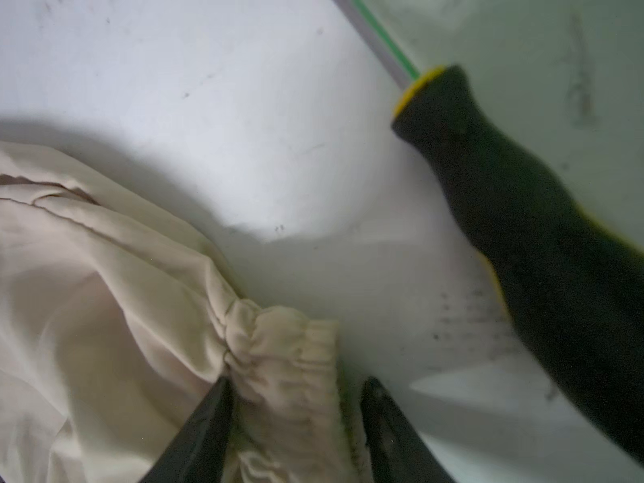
<question>The spot at <562, 448> vs the black-and-yellow screwdriver at pixel <540, 250>: is the first one nearer the camera?</question>
<answer>No.</answer>
<question>depth of the elastic waistband at pixel <285, 347>
Answer in m. Round it.</question>
<answer>0.09 metres.</answer>
<question>What's the z-distance of the spot at <298, 173> from the camera? Answer in m. Round it.</question>
<answer>0.09 metres.</answer>
<question>If you stretched a string from the spot at <562, 448> straight to the elastic waistband at pixel <285, 347>, how long would it be? Answer in m. Round it.</question>
<answer>0.08 metres.</answer>
<question>What's the distance to the spot at <461, 423> from the camera position? Answer in m. Round it.</question>
<answer>0.09 metres.</answer>
<question>Identify the one closer to the camera: the spot at <183, 66> or the spot at <463, 273>.</question>
<answer>The spot at <463, 273>.</answer>
